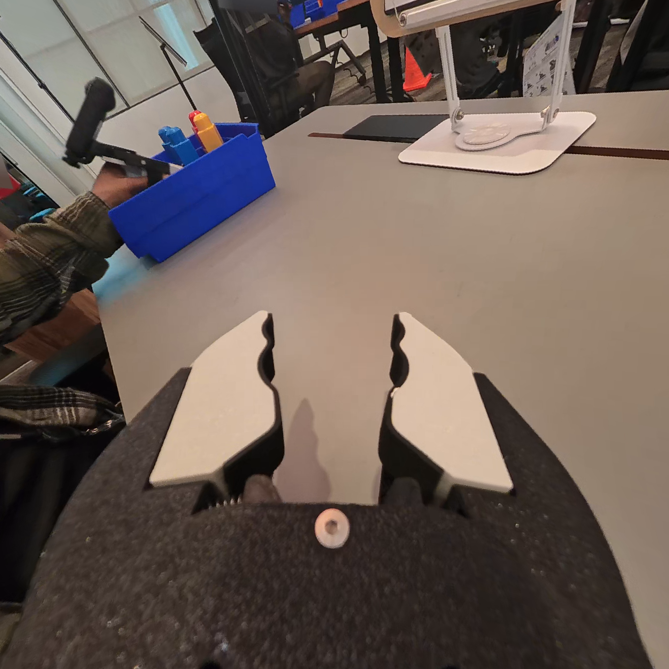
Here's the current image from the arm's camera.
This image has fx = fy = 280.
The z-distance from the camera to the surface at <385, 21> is 38.7 centimeters.
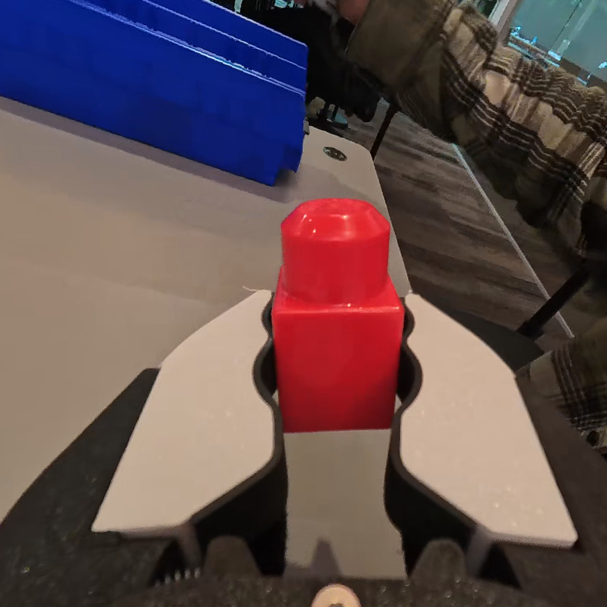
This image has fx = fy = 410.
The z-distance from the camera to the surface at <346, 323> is 9.6 centimeters.
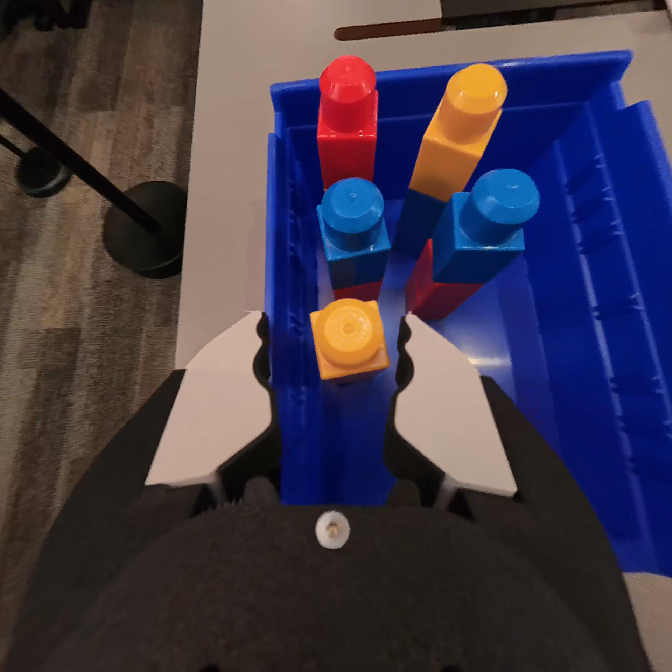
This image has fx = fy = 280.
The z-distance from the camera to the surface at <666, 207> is 14.6 centimeters.
